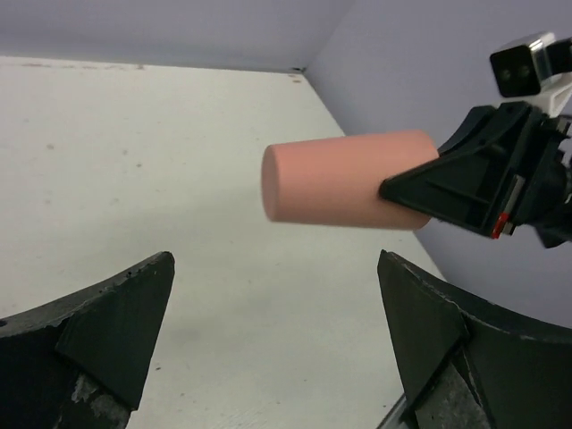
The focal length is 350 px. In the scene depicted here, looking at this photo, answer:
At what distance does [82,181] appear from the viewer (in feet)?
1.434

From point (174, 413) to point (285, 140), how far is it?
1.702ft

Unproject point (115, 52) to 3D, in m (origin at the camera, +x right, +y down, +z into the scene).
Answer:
(-0.303, -0.284, 0.594)

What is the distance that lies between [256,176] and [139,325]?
1.664 ft

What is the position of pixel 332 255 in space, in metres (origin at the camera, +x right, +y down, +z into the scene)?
(0.072, 0.067, 0.620)

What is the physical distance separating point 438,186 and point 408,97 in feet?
2.040

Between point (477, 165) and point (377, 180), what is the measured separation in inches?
2.95

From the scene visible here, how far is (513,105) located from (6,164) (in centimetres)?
51.4

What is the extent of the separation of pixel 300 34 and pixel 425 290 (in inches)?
33.88

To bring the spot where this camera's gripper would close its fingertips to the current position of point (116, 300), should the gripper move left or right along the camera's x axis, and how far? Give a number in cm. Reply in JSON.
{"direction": "left", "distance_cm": 4.7}

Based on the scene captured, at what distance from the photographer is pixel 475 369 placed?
62 mm

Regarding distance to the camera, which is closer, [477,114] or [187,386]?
[477,114]

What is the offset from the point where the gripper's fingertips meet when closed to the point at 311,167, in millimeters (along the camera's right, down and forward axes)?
(22, -60, 103)

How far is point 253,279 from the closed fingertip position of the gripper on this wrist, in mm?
364

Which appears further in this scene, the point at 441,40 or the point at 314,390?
the point at 441,40

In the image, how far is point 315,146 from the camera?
262 mm

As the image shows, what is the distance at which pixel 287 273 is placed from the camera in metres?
0.543

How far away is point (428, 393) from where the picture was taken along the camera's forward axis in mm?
89

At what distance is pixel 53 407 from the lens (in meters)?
0.080

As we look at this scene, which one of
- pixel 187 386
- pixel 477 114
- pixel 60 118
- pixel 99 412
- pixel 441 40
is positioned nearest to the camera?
pixel 99 412

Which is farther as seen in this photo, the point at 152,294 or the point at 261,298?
the point at 261,298

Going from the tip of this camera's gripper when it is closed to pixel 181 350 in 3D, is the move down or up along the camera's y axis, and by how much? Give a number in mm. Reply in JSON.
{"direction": "down", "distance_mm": 130}

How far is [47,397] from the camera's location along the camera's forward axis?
7.9 centimetres

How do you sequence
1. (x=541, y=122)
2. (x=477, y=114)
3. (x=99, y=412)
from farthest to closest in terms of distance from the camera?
(x=477, y=114), (x=541, y=122), (x=99, y=412)

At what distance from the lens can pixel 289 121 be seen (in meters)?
0.760

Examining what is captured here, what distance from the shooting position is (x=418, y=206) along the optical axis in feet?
0.842

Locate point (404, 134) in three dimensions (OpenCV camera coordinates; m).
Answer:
(0.089, -0.065, 0.274)
